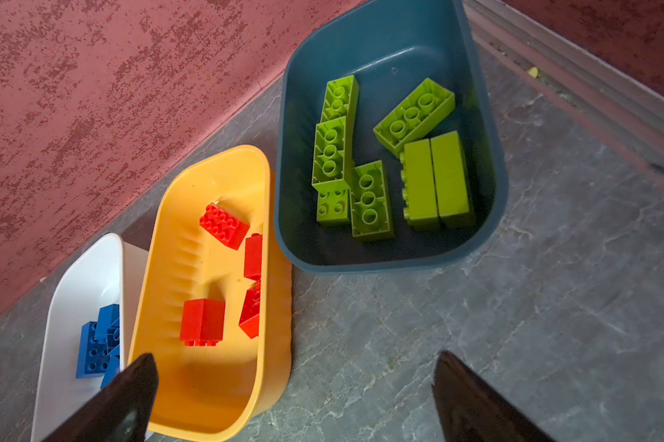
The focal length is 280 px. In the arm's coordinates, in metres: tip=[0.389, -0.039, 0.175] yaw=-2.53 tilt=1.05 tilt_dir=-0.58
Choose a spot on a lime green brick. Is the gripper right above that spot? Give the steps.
Lime green brick: pixel (456, 213)
Going straight down, the gripper lands at: (402, 366)
Gap right in the image ≈ 0.062 m
Gap up in the image ≈ 0.091 m
Image right, in the arm's axes = (cos(yaw), sin(yaw)) = (cos(-2.53), sin(-2.53)) = (-0.819, -0.574)
Image up, in the arm's axes = (-sin(yaw), cos(yaw)) = (0.574, -0.819)
Move = gap right × image right + gap up × image up = 0.062 × (-0.819, -0.574) + 0.091 × (0.574, -0.819) = (0.001, -0.110) m
Target = tip + move = (0.389, -0.039) + (0.001, -0.110) = (0.390, -0.149) m
Distance to move = √(0.001² + (-0.110)²) = 0.110 m
Lined up (within 0.02 m)? 0.110 ≥ 0.02, so no
